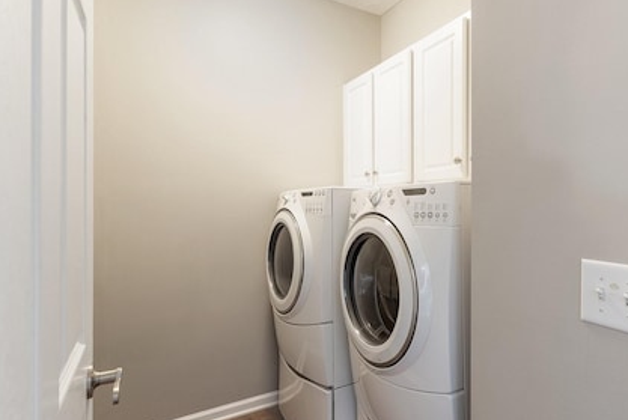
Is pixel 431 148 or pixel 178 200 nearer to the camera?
pixel 431 148

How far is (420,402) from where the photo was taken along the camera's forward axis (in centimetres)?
115

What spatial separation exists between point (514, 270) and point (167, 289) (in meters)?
1.85

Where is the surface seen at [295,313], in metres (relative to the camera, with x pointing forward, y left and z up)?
(1.92, 0.07, -0.54)

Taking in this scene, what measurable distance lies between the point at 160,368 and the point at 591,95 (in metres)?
2.26

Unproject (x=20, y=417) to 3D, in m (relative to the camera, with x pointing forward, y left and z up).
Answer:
(0.43, 0.30, -0.22)

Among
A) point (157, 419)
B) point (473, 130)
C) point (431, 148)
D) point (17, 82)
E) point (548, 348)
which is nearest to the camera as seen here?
point (17, 82)

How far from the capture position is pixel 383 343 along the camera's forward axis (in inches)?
50.9

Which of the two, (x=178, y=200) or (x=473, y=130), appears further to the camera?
(x=178, y=200)

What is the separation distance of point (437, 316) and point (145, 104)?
72.5 inches

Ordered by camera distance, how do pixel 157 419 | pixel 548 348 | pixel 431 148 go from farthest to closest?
pixel 157 419, pixel 431 148, pixel 548 348

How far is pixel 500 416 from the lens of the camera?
851 mm

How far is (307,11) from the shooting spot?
97.9 inches

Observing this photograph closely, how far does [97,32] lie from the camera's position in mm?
2016

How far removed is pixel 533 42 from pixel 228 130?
181 centimetres

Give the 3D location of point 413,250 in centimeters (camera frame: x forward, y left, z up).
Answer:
(118, -33, -13)

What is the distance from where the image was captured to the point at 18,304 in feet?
1.40

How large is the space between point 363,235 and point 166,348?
1366 millimetres

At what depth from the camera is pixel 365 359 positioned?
1.38 metres

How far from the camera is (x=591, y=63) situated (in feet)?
2.17

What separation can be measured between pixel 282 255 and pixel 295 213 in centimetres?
35

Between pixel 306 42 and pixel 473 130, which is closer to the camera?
pixel 473 130

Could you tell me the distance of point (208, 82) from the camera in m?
2.24
